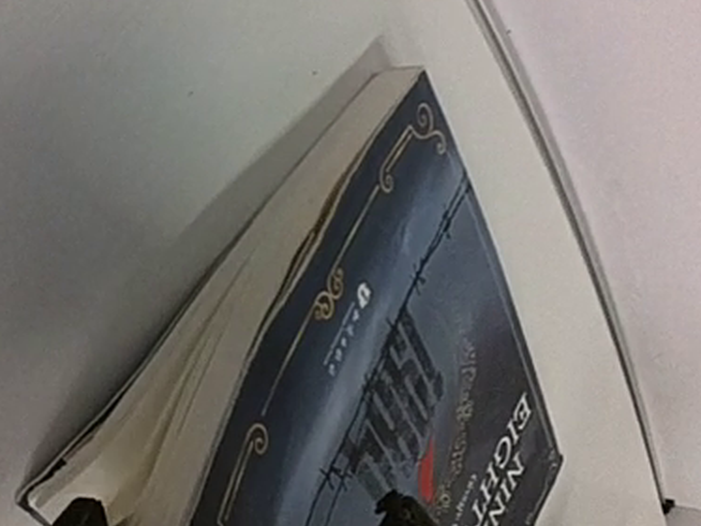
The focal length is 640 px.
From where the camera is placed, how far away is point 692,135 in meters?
0.292

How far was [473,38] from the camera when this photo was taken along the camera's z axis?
0.224 meters

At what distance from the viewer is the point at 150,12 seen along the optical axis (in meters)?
0.122

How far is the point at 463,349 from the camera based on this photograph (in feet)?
0.669

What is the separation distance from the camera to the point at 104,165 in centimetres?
11.8

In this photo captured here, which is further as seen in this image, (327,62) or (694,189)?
(694,189)

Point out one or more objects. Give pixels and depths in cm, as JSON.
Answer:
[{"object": "blue book", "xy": [381, 380], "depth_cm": 16.2}]

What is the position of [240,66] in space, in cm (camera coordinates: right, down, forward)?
(-2.5, -4.6, 14.3)

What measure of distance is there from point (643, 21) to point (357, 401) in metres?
0.212

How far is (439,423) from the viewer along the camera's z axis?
0.629ft

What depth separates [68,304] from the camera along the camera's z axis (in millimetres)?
114

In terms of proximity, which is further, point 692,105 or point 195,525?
point 692,105

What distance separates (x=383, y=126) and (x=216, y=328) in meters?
0.070

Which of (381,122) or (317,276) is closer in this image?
(317,276)

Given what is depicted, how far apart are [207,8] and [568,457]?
1.073 ft

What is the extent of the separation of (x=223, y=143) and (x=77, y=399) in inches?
2.57

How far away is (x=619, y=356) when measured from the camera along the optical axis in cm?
46.3

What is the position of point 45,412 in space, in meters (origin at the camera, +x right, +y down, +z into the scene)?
(-0.058, 0.030, 0.112)
